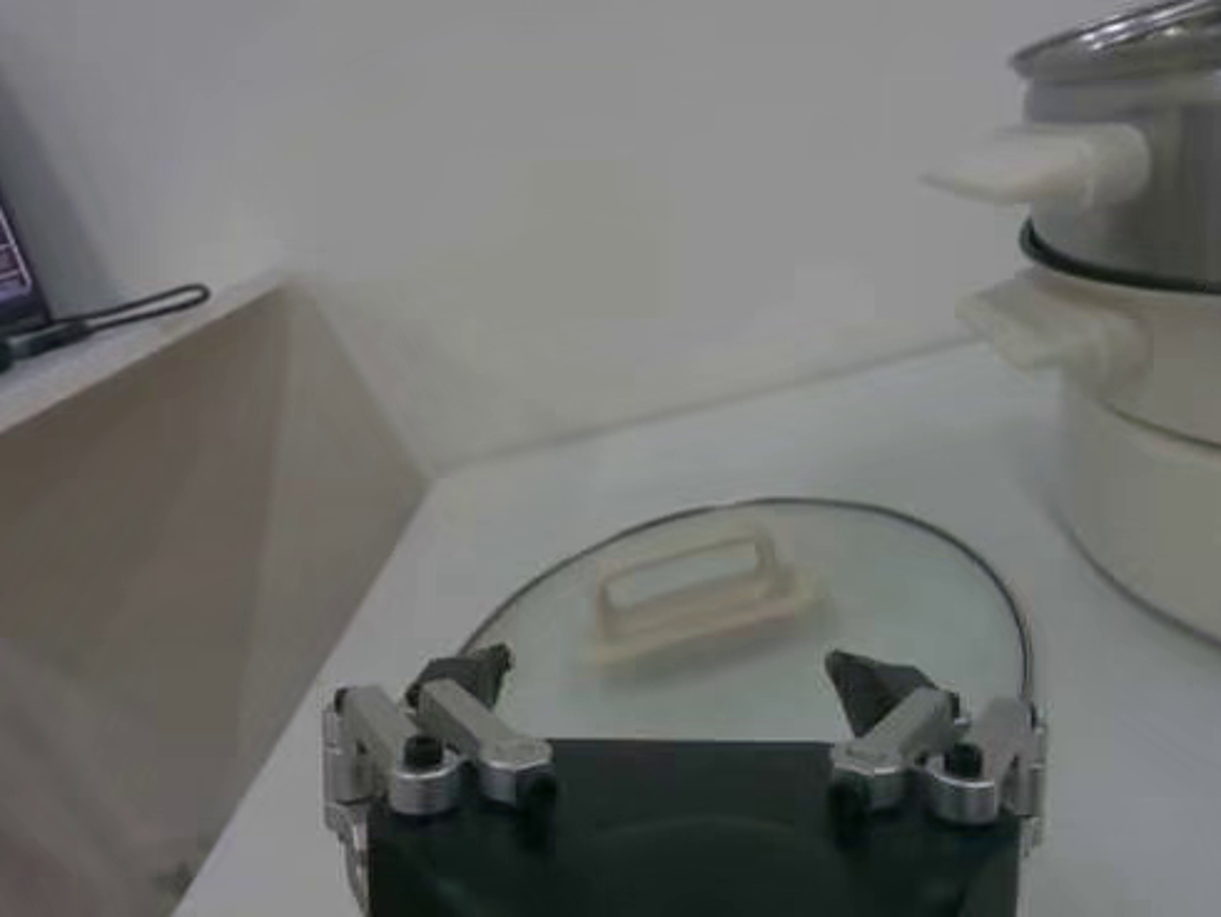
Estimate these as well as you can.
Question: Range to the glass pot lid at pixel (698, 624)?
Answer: 360 mm

